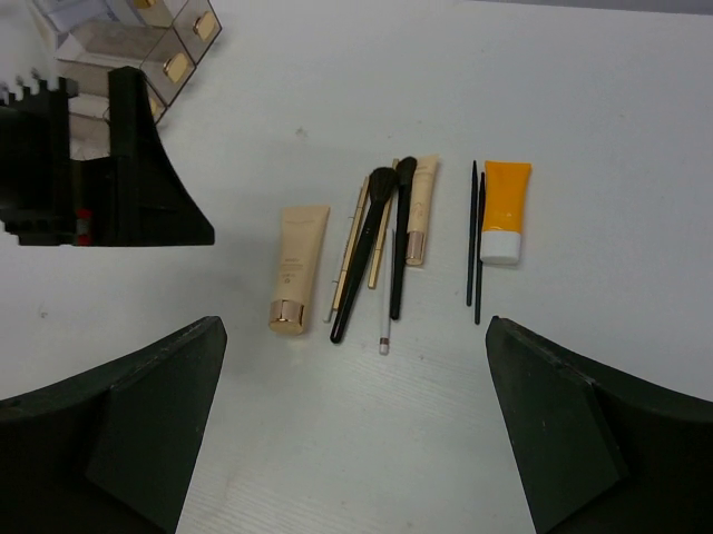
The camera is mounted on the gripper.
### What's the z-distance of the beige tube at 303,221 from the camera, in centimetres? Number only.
45.7

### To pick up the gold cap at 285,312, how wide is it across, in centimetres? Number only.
3.0

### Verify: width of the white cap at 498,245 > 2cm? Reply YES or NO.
YES

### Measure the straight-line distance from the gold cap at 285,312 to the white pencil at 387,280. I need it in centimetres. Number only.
9.9

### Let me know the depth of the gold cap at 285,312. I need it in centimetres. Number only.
39.1

